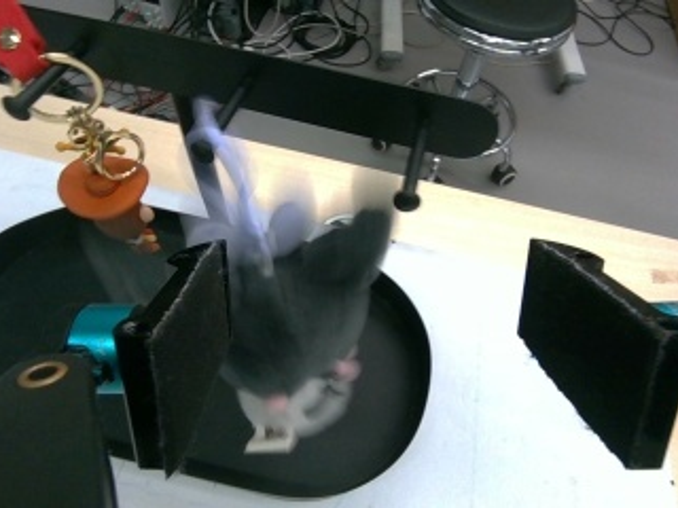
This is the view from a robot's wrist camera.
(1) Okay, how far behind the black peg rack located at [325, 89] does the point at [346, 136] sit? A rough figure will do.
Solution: Roughly 44 inches.
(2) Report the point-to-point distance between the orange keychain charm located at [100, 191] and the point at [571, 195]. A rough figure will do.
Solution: Roughly 53 inches.
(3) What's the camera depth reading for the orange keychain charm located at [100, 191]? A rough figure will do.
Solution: Roughly 8 inches.
